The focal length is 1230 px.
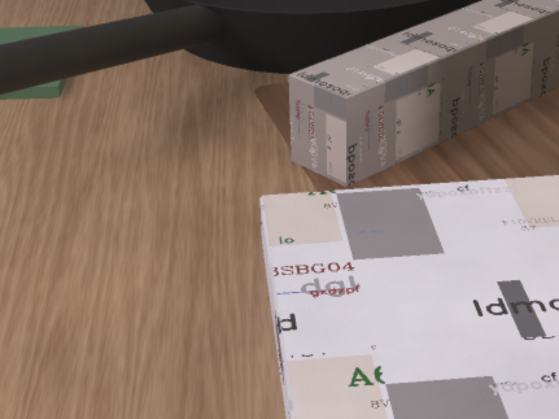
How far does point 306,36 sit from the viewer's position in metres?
0.660

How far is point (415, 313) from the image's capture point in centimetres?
43.7

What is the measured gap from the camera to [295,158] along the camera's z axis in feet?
1.935

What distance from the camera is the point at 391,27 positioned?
663mm

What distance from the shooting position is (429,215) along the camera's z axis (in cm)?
49.7

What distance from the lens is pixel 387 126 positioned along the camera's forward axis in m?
0.572

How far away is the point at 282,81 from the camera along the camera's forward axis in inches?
26.78

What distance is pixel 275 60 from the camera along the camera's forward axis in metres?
0.680

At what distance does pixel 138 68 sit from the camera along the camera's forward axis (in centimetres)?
70.3
